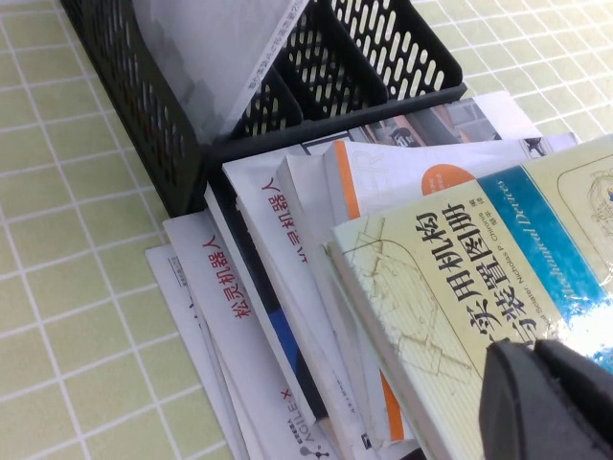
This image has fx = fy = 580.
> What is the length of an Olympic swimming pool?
50 metres
> distance camera point 219,386
Use a full sentence.
From where the picture was taken, point 219,386 is about 398 mm away.
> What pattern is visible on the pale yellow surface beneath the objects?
The surface is marked with a grid of light lines.
> Check: the book at pixel 478,288 nearer than 790 mm to camera? (Y/N)
Y
> what is distance of point 565,383 to the camera
Use a full sentence.
The camera sees point 565,383 at a depth of 96 mm.
> I'd like the distance from the camera to point 96,41. Use a full sentence.
The range from the camera to point 96,41 is 498 mm.
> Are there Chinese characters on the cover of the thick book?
Yes, there are.
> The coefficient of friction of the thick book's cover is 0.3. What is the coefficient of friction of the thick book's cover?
The coefficient of friction of the thick book's cover is 0.3.
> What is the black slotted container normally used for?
It is normally used for holding and organising items.
